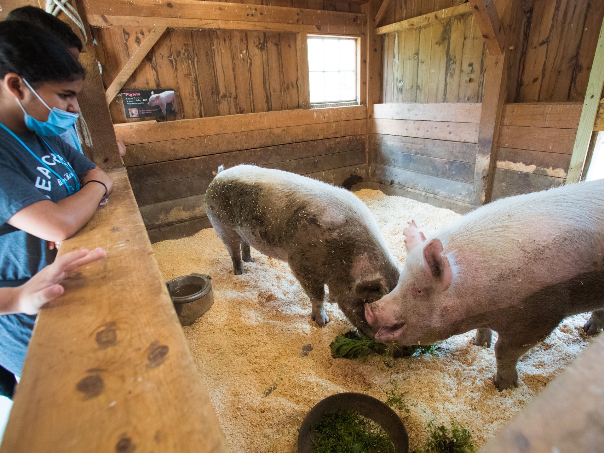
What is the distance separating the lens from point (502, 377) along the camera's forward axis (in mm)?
2066

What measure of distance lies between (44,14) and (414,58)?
4911 mm

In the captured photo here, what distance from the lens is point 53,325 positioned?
74 centimetres

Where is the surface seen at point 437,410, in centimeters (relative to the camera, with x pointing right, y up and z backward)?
(84, -115, -195)

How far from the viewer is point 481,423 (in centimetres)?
186

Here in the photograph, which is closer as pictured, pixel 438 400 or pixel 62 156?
pixel 62 156

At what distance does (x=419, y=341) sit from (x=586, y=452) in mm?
1725

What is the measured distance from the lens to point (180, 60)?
4.09 meters

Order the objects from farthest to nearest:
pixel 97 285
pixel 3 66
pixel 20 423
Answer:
pixel 3 66 → pixel 97 285 → pixel 20 423

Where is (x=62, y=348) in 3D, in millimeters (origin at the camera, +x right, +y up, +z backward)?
(-514, -263, -669)

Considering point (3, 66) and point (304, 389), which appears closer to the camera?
point (3, 66)

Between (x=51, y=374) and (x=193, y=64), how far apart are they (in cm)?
444

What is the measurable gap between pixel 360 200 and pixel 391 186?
3355 millimetres

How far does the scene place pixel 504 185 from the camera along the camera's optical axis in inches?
165

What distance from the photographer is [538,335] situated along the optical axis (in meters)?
1.88

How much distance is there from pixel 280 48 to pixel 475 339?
14.9 ft

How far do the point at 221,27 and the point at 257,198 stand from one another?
277 centimetres

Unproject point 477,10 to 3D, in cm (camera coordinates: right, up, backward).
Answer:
(197, 243, -352)

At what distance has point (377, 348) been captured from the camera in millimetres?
2375

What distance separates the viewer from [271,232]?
2.74 meters

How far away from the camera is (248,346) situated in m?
2.57

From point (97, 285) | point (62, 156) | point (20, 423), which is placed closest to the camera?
point (20, 423)
